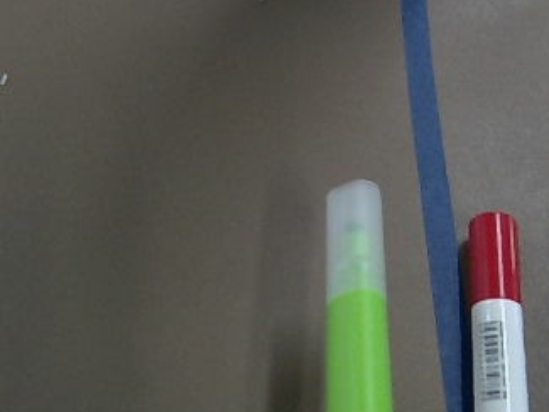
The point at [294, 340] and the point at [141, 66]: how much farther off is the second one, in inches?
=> 2.6 inches
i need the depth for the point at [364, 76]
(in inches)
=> 11.7 inches
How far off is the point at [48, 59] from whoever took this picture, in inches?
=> 12.4 inches
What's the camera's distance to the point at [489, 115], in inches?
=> 11.2 inches
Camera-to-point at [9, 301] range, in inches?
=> 10.2 inches
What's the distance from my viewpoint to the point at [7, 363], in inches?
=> 9.7 inches
